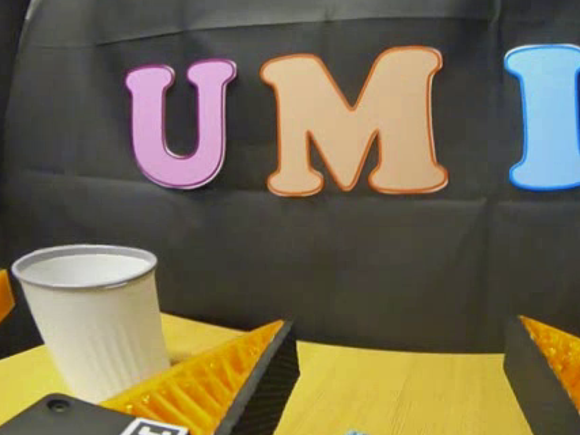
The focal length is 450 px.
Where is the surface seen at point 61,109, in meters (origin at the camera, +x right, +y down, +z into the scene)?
(-0.657, -0.312, 1.106)

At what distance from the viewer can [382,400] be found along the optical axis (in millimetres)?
626

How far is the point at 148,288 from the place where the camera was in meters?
0.646

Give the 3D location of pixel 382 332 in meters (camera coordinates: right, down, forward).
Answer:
(0.177, 0.266, 0.868)

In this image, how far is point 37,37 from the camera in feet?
3.753

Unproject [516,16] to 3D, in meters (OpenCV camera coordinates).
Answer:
(0.432, -0.448, 0.715)

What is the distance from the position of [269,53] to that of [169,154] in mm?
343

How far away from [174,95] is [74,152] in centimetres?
36.0

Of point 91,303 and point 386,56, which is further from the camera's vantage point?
point 386,56

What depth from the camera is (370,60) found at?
2.697 feet

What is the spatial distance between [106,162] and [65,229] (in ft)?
0.844

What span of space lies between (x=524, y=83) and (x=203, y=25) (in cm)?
72.8

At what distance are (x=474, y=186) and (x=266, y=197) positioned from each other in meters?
0.416

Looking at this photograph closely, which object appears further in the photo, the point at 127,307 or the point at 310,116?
the point at 310,116

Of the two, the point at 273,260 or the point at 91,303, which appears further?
the point at 273,260

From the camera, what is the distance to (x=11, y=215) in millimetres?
1205

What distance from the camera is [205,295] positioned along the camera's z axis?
99.8cm

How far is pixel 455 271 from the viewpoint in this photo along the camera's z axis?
80.3cm

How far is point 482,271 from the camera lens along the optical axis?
78.6cm

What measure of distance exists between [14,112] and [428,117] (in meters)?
1.217

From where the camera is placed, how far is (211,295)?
3.260 ft
